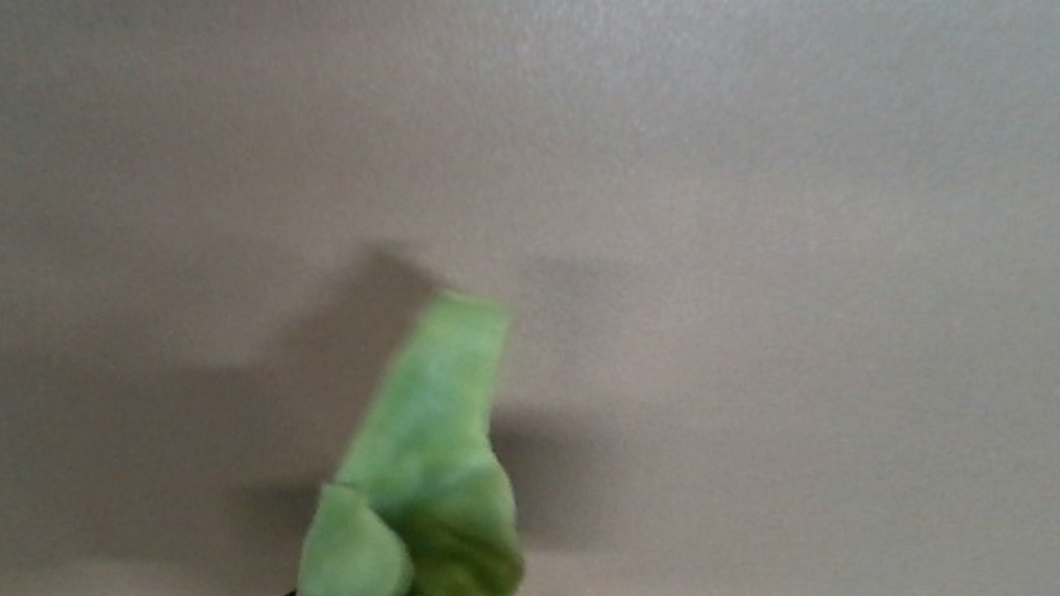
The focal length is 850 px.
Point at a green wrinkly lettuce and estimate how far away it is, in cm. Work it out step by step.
Position in the image: (416, 516)
Opposite edges: (307, 538), (521, 566)
Span in the image = √((521 − 307)² + (566 − 538)²) = 216 px
True span ≈ 3.4 cm
Distance from the camera = focal length × true span / span in the image = 850 × 3.4 / 216 = 13.4 cm
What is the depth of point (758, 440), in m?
0.17
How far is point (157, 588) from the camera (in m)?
0.17
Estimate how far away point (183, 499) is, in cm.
16.3
